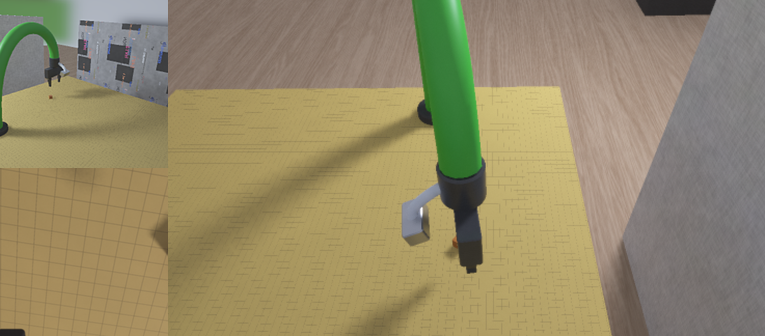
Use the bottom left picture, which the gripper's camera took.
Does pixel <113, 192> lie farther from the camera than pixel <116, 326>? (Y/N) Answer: N
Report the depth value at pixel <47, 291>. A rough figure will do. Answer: 159 mm
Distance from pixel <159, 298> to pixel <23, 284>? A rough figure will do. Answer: 101 mm
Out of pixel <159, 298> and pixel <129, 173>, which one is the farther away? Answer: pixel <159, 298>
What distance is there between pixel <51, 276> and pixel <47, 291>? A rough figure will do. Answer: 13 mm
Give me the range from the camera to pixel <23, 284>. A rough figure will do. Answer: 159 mm
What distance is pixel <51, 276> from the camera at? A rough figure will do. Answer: 154 mm
